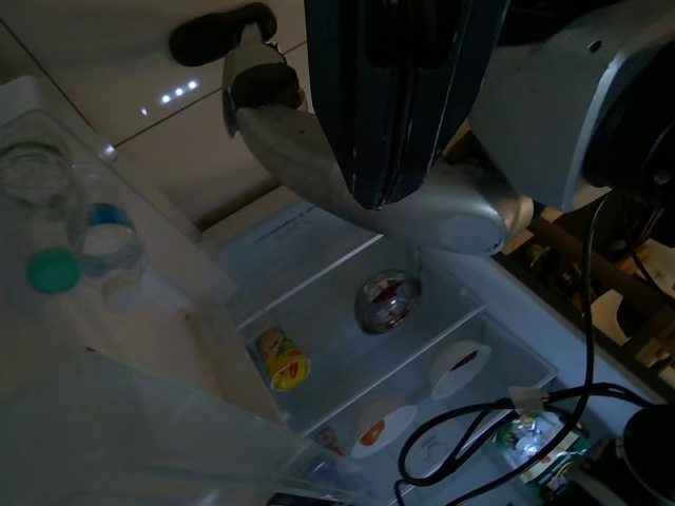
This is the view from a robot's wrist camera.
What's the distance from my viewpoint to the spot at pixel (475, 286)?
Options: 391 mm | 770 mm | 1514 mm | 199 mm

770 mm

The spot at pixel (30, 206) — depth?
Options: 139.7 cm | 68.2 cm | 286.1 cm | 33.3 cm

33.3 cm

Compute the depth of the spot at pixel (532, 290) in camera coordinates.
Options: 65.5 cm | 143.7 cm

65.5 cm

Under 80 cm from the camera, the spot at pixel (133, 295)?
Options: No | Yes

Yes

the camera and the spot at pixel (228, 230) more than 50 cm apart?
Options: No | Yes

Yes

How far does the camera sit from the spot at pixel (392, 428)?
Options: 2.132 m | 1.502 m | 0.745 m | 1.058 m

0.745 m

